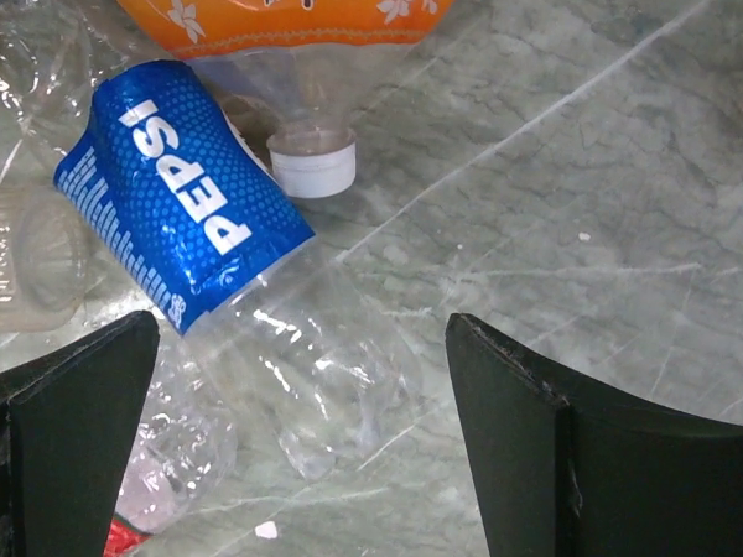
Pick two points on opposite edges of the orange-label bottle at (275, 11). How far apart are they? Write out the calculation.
Actual span ≈ 8.7 cm
Edge pixels: (126, 11), (446, 11)
Apparent span = 446 - 126 = 320 px
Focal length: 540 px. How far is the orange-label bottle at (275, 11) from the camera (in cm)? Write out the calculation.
Distance from the camera = focal length · actual span / apparent span = 540 · 8.7 / 320 = 14.7 cm
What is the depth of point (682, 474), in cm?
5.2
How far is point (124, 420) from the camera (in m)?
0.128
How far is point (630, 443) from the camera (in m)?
0.061
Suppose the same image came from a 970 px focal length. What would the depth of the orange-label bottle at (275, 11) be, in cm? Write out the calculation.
Distance from the camera = focal length · actual span / apparent span = 970 · 8.7 / 320 = 26.4 cm
